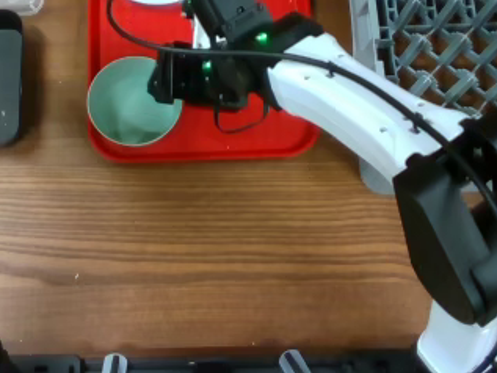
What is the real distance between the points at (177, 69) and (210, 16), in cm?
9.7
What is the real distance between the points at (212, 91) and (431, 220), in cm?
35.5
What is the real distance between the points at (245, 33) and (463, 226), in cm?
29.5
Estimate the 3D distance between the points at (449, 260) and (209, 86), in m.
0.362
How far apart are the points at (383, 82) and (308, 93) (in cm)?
6.4
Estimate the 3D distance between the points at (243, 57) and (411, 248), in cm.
23.1
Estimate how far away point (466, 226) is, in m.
0.465
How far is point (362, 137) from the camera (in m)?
0.538
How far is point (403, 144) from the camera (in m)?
0.491
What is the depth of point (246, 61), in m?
0.651
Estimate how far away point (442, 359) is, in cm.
65.0
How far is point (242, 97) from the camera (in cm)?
81.7
